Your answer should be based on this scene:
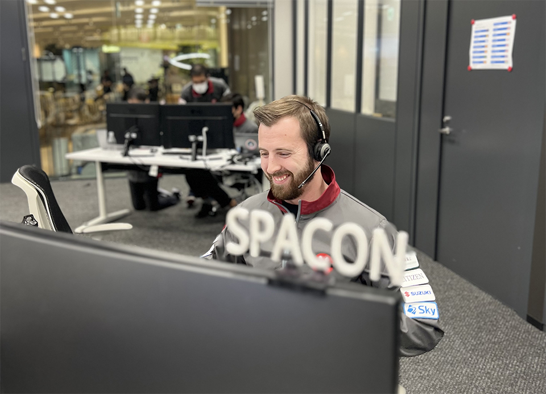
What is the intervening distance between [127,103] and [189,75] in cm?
260

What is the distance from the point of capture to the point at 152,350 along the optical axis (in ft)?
1.96

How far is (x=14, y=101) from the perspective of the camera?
6215 millimetres

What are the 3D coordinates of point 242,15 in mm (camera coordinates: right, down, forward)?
(-392, -2338, 6723)

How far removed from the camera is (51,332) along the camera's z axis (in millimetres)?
660

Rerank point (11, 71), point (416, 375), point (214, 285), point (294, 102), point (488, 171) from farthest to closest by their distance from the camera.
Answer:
point (11, 71)
point (488, 171)
point (416, 375)
point (294, 102)
point (214, 285)

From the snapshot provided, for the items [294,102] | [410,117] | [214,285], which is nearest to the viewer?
[214,285]

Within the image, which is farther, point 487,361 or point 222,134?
point 222,134

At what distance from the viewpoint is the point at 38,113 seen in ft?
20.9

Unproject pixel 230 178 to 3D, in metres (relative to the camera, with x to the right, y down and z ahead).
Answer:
(-0.44, -0.19, 5.41)

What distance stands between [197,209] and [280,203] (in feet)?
12.6

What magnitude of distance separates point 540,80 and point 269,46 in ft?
14.8

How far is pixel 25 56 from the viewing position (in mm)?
6156

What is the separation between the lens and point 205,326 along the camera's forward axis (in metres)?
0.57

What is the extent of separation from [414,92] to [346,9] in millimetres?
1475

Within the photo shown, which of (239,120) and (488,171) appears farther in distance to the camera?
(239,120)

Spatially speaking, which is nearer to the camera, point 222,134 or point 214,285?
point 214,285

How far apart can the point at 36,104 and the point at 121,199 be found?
1.77 m

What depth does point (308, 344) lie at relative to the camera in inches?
20.9

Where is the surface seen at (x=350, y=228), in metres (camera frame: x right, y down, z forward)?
(0.09, 0.04, 0.60)

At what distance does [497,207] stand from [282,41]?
168 inches

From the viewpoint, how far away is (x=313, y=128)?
1398mm

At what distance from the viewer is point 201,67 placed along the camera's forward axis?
505cm
